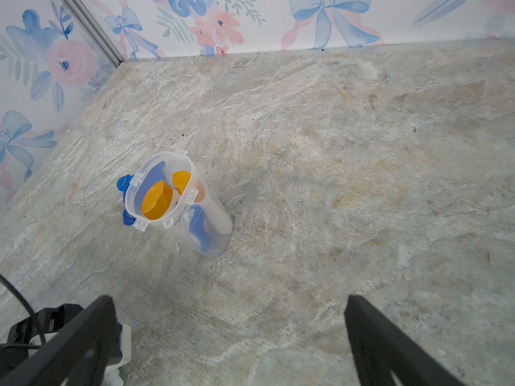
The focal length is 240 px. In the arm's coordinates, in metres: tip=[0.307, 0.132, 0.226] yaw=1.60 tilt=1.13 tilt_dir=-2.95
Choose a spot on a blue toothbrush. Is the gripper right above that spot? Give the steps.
Blue toothbrush: pixel (200, 227)
Spot straight below the gripper: (300, 343)
Gap right in the picture ~ -0.087 m
Gap up in the picture ~ 0.099 m
Picture right, in the arm's axes = (cos(yaw), sin(yaw)) = (cos(1.60), sin(1.60)) = (-0.029, 1.000)
Picture up, in the arm's axes = (-sin(yaw), cos(yaw)) = (-1.000, -0.029)
Move = gap right * picture right + gap up * picture up = -0.087 * (-0.029, 1.000) + 0.099 * (-1.000, -0.029) = (-0.096, -0.090) m
New position = tip + move = (0.307, 0.132) + (-0.096, -0.090) = (0.211, 0.042) m
Length of the move = sqrt((-0.096)**2 + (-0.090)**2) = 0.132 m
Lined up (within 0.02 m)? 0.132 >= 0.02, so no
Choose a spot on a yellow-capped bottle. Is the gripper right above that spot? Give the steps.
Yellow-capped bottle: pixel (158, 199)
Spot straight below the gripper: (300, 343)
Gap right in the picture ~ -0.126 m
Gap up in the picture ~ 0.121 m
Picture right, in the arm's axes = (cos(yaw), sin(yaw)) = (cos(1.60), sin(1.60)) = (-0.029, 1.000)
Picture up, in the arm's axes = (-sin(yaw), cos(yaw)) = (-1.000, -0.029)
Move = gap right * picture right + gap up * picture up = -0.126 * (-0.029, 1.000) + 0.121 * (-1.000, -0.029) = (-0.117, -0.130) m
New position = tip + move = (0.307, 0.132) + (-0.117, -0.130) = (0.190, 0.002) m
Length of the move = sqrt((-0.117)**2 + (-0.130)**2) = 0.175 m
Lined up (within 0.02 m)? 0.175 >= 0.02, so no
